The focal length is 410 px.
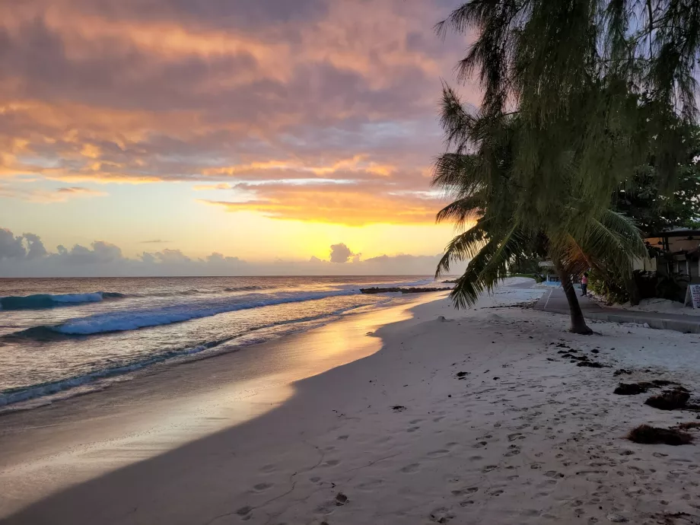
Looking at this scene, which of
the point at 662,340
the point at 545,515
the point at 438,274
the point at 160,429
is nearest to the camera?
the point at 545,515

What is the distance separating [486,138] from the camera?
363 cm

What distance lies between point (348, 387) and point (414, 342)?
4874 mm

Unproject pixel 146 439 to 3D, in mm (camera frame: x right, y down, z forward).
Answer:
(-2564, 2228, 5180)

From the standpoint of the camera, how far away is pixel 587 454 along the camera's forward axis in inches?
140

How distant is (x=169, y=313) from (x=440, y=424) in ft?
69.5

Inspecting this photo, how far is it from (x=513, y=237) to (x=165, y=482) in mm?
8713

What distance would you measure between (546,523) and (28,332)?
19.2 meters

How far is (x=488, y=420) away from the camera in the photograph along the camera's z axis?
4695mm

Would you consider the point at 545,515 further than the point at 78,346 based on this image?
No

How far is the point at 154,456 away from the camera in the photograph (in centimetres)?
457

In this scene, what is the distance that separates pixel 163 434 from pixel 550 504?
181 inches

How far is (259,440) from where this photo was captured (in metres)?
4.83

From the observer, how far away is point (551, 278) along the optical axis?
42.2 metres

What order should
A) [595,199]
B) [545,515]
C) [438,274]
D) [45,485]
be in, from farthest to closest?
[438,274], [45,485], [595,199], [545,515]

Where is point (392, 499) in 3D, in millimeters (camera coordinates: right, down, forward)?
(323, 1810, 3141)

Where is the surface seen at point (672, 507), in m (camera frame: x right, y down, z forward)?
(2.11, 1.60, 2.68)

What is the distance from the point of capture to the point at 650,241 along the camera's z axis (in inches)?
751

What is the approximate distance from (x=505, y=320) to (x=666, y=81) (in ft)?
39.5

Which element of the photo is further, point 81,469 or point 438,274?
point 438,274

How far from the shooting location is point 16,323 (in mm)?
20734

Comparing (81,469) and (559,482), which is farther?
(81,469)

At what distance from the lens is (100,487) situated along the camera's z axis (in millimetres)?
3908
